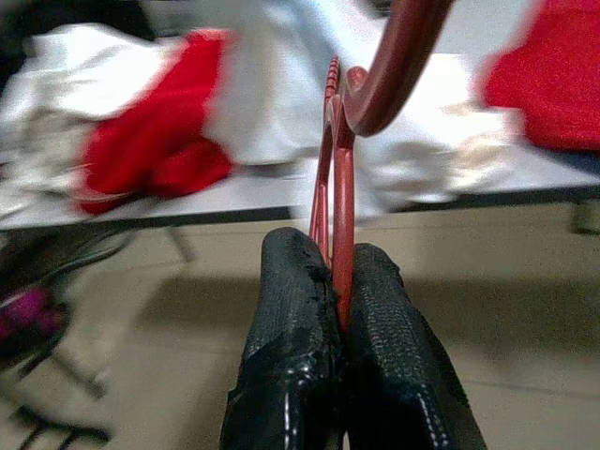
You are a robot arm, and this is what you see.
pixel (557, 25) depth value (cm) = 36.8
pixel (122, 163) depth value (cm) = 43.7
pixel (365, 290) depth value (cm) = 6.9
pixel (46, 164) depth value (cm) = 55.0
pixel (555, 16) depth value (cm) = 37.6
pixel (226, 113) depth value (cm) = 39.7
